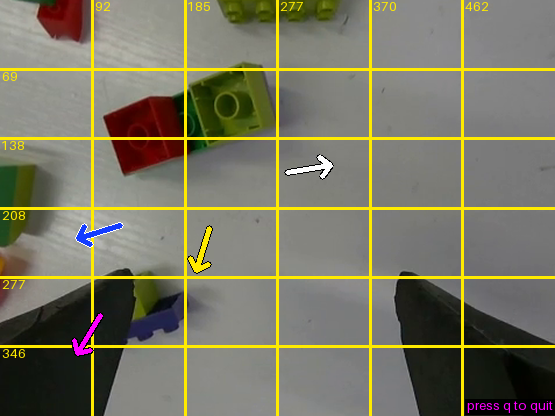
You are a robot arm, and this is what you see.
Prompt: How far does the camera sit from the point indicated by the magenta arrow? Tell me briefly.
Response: Estimated at 4.3 inches.

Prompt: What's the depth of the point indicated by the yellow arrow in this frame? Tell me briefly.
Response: It's about 11.0 inches away.

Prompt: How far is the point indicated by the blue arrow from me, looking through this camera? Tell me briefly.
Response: About 10.9 inches from the camera.

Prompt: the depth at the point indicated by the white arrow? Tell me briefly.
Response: About 10.7 inches from the camera.

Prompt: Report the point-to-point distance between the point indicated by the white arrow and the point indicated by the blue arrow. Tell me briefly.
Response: About 6.3 inches apart.

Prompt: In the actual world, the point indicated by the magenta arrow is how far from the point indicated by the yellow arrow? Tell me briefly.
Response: 6.7 inches or so.

